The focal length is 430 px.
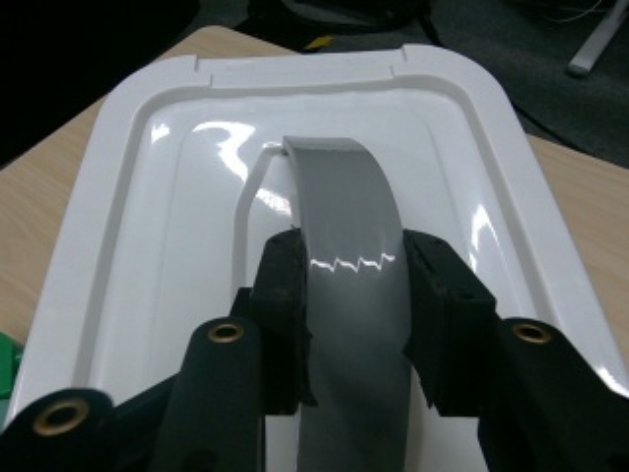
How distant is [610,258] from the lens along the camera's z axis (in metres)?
0.332

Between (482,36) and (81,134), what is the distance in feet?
5.240

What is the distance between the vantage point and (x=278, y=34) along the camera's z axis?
62.46 inches

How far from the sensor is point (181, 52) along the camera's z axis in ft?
1.699

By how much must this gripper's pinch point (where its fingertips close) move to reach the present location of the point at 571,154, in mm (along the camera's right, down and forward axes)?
(231, -83, 285)

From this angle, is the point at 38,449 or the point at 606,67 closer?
the point at 38,449

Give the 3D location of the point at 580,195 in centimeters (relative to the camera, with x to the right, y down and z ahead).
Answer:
(23.1, -3.5, 36.9)

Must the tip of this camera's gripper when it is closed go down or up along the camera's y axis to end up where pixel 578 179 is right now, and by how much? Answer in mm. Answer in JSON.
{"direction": "up", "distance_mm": 57}

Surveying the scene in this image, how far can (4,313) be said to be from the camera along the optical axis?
1.067ft

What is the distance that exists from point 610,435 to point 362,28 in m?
1.794

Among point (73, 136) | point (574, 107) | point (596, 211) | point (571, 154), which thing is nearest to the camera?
point (596, 211)

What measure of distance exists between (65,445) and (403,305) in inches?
2.46

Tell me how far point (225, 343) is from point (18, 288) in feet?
1.151

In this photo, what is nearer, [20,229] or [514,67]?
[20,229]

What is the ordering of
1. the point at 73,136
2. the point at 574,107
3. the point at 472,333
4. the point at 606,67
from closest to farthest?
the point at 472,333
the point at 73,136
the point at 574,107
the point at 606,67

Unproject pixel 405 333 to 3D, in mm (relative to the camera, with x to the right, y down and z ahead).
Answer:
(19, 20, 88)

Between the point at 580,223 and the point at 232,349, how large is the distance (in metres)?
0.372

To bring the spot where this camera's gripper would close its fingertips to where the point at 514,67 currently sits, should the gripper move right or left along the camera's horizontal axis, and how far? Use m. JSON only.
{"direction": "right", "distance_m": 0.691}

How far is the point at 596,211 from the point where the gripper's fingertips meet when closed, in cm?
33.8

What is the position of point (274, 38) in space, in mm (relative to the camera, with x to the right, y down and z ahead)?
(-150, -734, 1582)

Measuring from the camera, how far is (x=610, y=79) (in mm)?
1439

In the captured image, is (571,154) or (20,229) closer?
(20,229)

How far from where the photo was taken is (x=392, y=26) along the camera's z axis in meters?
1.637

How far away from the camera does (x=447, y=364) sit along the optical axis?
75mm

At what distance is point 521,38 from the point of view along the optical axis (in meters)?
1.588

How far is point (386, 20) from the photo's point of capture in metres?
1.640

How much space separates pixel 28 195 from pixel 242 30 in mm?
1398
